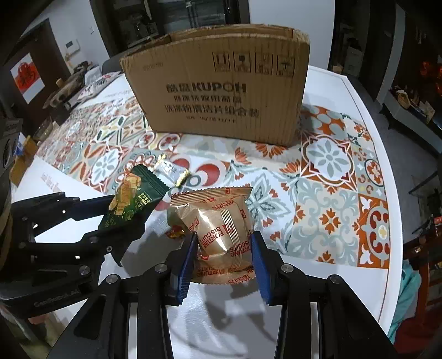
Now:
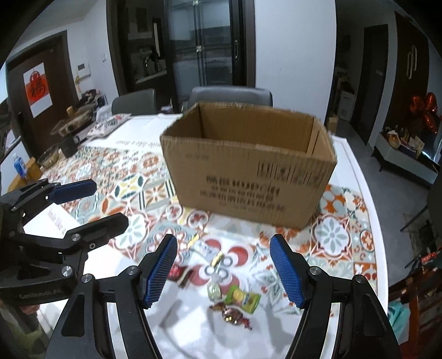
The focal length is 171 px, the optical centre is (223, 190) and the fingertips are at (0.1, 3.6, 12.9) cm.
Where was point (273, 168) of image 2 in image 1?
[230, 56]
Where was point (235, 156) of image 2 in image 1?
[187, 53]
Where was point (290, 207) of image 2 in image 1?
[265, 109]
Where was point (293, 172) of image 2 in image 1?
[255, 58]
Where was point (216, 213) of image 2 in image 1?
[188, 133]
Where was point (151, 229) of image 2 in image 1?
[123, 159]
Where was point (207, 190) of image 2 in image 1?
[171, 104]
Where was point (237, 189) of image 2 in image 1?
[199, 94]
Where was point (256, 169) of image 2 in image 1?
[212, 63]
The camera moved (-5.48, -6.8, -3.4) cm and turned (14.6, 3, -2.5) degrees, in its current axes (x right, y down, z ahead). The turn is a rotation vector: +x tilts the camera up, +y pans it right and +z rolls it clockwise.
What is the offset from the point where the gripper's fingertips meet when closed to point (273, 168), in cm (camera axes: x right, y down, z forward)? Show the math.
Match in image 1: (230, 56)
Lens distortion: too large to triangulate
Depth by eye ≈ 19.4 cm
Right of the camera ≈ 5.9 cm
Down from the camera ≈ -2.6 cm
Offset = (right, down, depth) − fingertips = (5.9, -2.6, 19.4) − (0.1, 3.6, 12.9) = (5.8, -6.2, 6.5) cm
Would the fingertips close on that exact spot? no
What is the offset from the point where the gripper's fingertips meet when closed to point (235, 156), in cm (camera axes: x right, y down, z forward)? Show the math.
Match in image 1: (187, 53)
Lens distortion: too large to triangulate
Depth by eye ≈ 19.9 cm
Right of the camera = (x − centre x) × depth / focal length = (235 − 223) × 19.9 / 171 = 1.4 cm
Down from the camera = (y − centre y) × depth / focal length = (156 − 190) × 19.9 / 171 = -4.0 cm
Offset = (right, down, depth) − fingertips = (1.4, -4.0, 19.9) − (0.1, 3.6, 12.9) = (1.3, -7.6, 7.0) cm
Would the fingertips close on that exact spot? no
